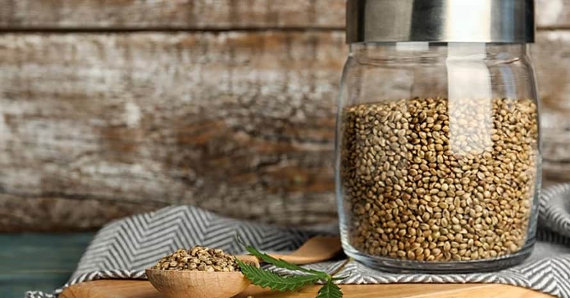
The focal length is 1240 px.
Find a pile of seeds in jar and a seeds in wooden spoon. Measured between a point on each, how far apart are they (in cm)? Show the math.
Pile of seeds in jar: at (440, 177), depth ≈ 58.3 cm
Seeds in wooden spoon: at (198, 260), depth ≈ 55.0 cm
Gap across the image ≈ 11.7 cm
Depth gap = 58.3 − 55.0 = 3.3 cm
Distance = √(gap across the image² + depth gap²) = √(11.7² + 3.3²) = 12.2 cm
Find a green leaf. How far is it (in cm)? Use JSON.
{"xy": [276, 278], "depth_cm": 55.1}
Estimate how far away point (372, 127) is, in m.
0.598
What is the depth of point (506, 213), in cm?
59.8
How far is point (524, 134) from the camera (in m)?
0.599
